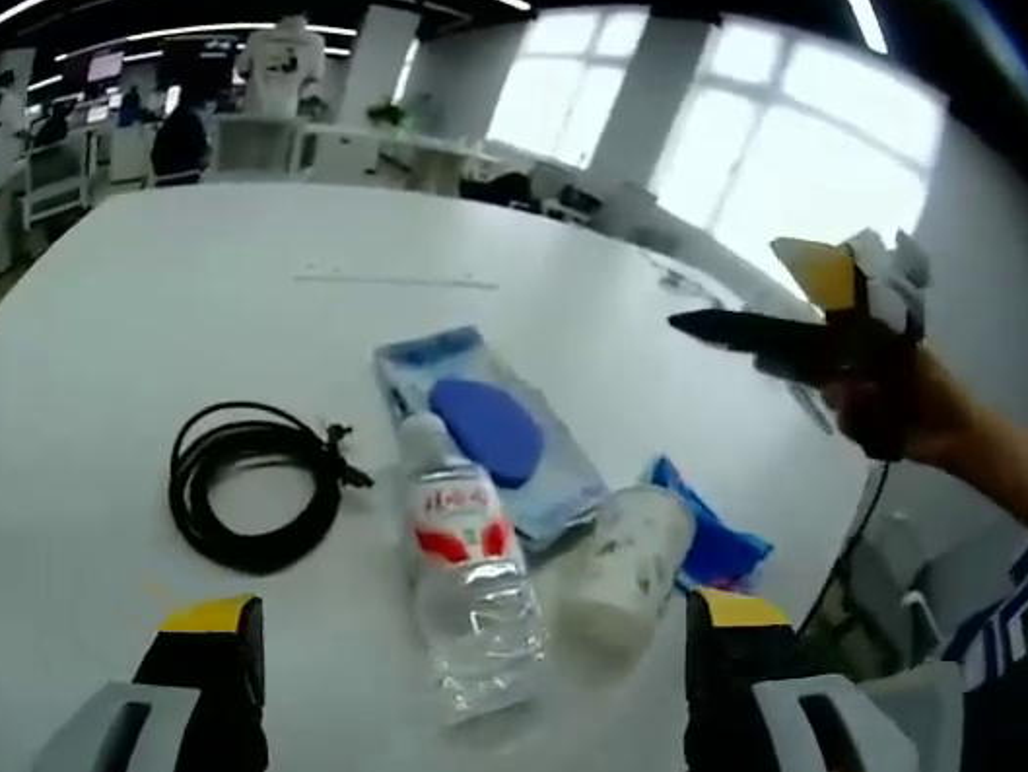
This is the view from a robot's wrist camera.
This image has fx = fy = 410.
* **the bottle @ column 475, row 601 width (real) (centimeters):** 4.9
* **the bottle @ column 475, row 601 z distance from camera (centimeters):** 16.8
